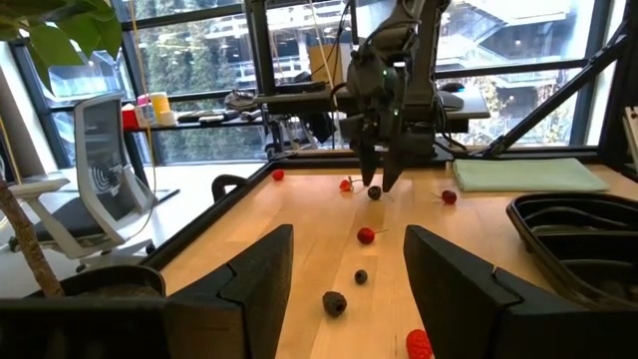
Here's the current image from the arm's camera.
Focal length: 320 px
1. the move, not forward, that aims the claw at the red berry at (417, 342)?
7.4cm to the right, then 17.5cm down
2. From the camera's perspective on the wrist, up or down to point at the black tupperware?
down
3. How far left or right of the fingertips is the plant pot at (130, 277)?
17.9cm to the left
4. Which way should I jog the tool to line it up with the black tupperware, left or right?
right
5. Up or down, going by the wrist camera, to point the end effector at the plant pot at (130, 277)?
down
6. How much approach distance remains between the fingertips and the black tupperware?
around 22.9cm
